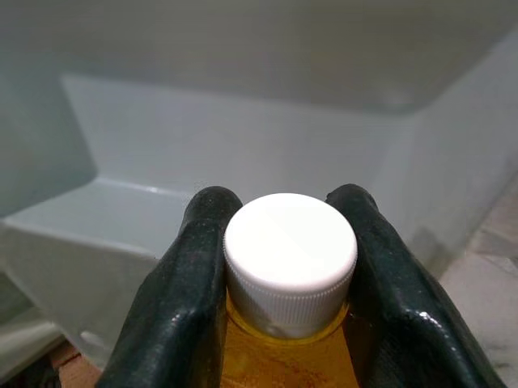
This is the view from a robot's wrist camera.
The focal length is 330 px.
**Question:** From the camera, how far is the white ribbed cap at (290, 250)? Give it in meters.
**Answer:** 0.065 metres.

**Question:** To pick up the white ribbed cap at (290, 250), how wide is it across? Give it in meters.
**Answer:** 0.025 metres.

